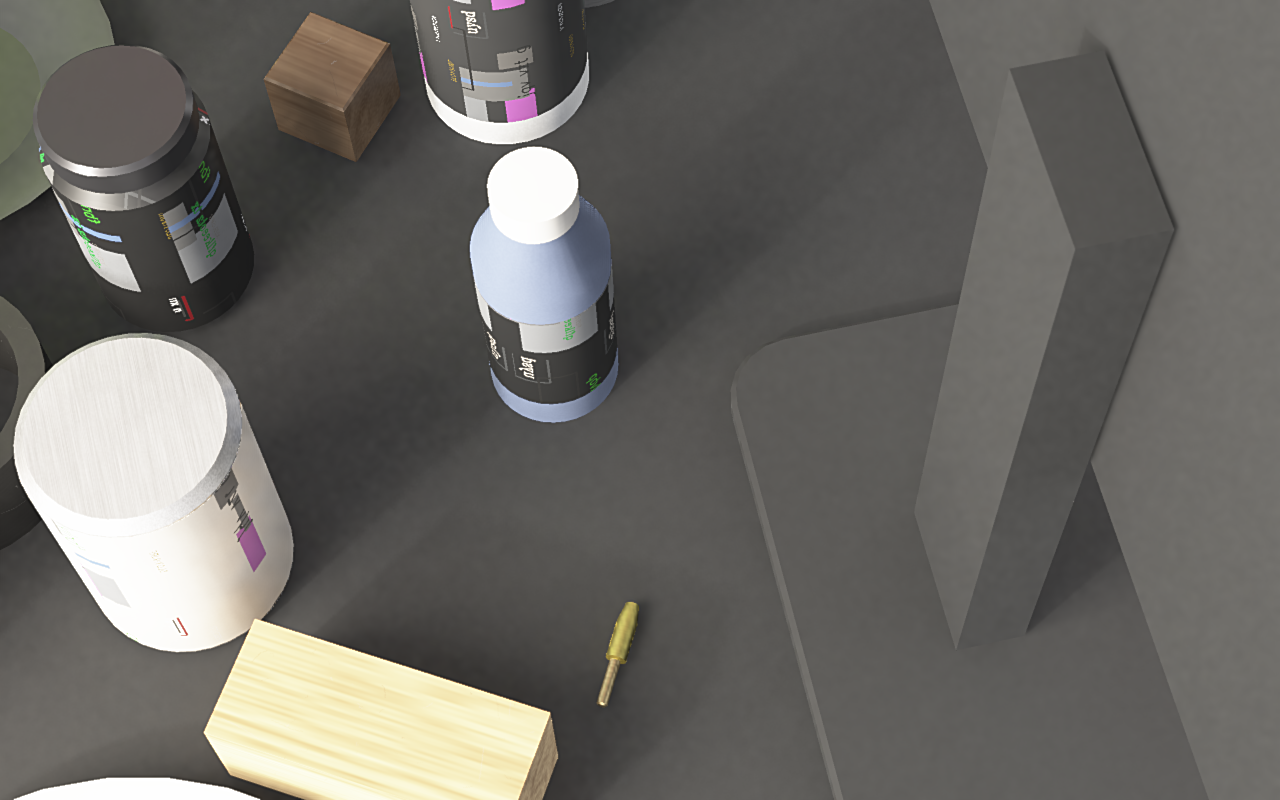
[request] For a 0.1 m opening, is the bottle at x=545, y=289 narrow enough? (Y/N)
[reply] Y
[request] For a 0.03 m opening, is the jar narrow enough? (Y/N)
[reply] N
[request] How far is the jar at x=144, y=187 located from the bottle at x=545, y=289, in m?
[reply] That's roughly 0.146 m.
